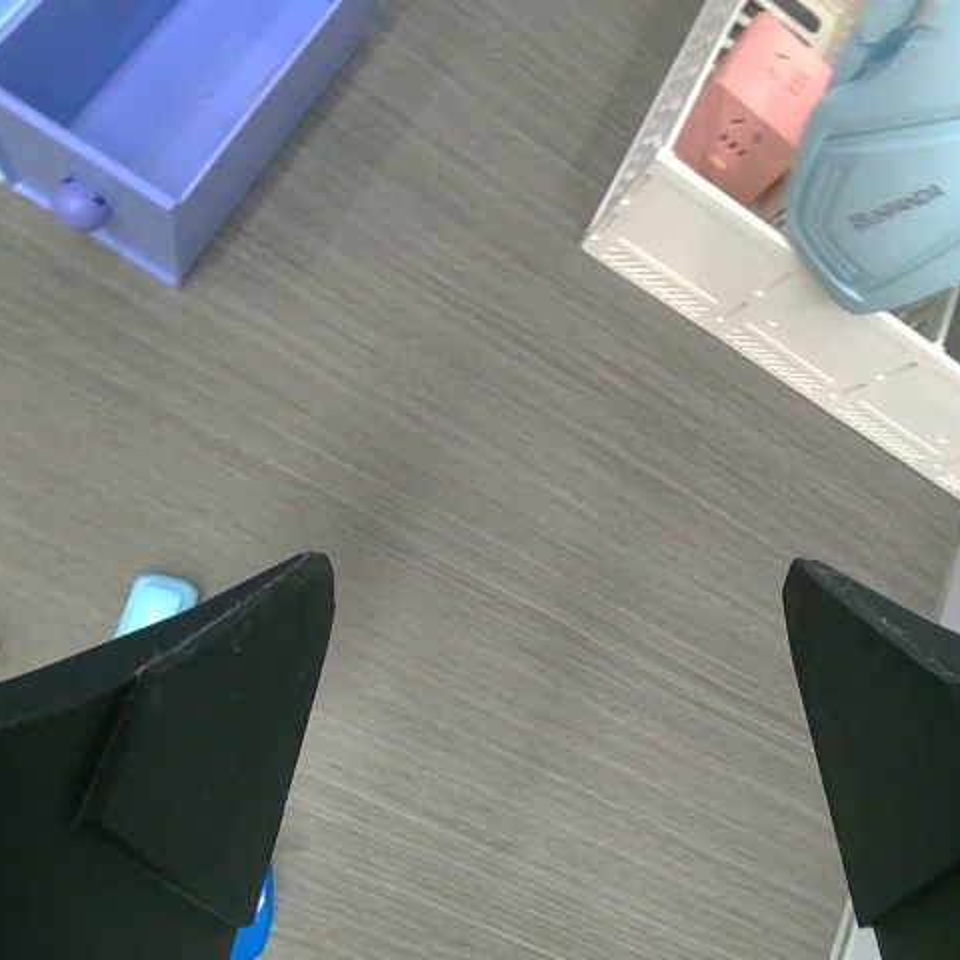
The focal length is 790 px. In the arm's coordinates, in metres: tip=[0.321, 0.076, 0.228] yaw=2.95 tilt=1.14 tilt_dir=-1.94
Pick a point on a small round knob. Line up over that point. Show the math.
Small round knob: pixel (79, 209)
Spot straight below the gripper: (388, 622)
Offset right in the image ≈ -0.130 m
Offset up in the image ≈ 0.145 m
Image right, in the arm's axes = (cos(yaw), sin(yaw)) = (cos(2.95), sin(2.95)) = (-0.982, 0.190)
Image up, in the arm's axes = (-sin(yaw), cos(yaw)) = (-0.190, -0.982)
Move = offset right · image right + offset up · image up = -0.130 · (-0.982, 0.190) + 0.145 · (-0.190, -0.982) = (0.100, -0.167) m
Target = tip + move = (0.321, 0.076) + (0.100, -0.167) = (0.421, -0.091) m
Distance to move = √(0.100² + (-0.167)²) = 0.195 m
Already lined up (within 0.02 m)? 0.195 ≥ 0.02, so no
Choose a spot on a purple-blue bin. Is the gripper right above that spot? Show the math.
Purple-blue bin: pixel (133, 115)
Spot straight below the gripper: (388, 622)
Offset right in the image ≈ -0.125 m
Offset up in the image ≈ 0.213 m
Image right, in the arm's axes = (cos(yaw), sin(yaw)) = (cos(2.95), sin(2.95)) = (-0.982, 0.190)
Image up, in the arm's axes = (-sin(yaw), cos(yaw)) = (-0.190, -0.982)
Move = offset right · image right + offset up · image up = -0.125 · (-0.982, 0.190) + 0.213 · (-0.190, -0.982) = (0.082, -0.233) m
Target = tip + move = (0.321, 0.076) + (0.082, -0.233) = (0.403, -0.157) m
Distance to move = √(0.082² + (-0.233)²) = 0.247 m
Lined up (within 0.02 m)? 0.247 ≥ 0.02, so no
